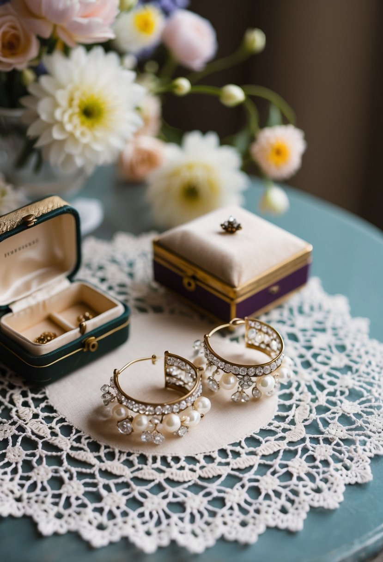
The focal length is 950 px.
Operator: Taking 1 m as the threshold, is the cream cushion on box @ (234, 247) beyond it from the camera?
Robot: No
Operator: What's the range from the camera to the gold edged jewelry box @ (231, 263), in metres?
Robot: 0.545 m
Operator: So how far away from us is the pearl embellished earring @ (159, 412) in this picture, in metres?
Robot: 0.476 m
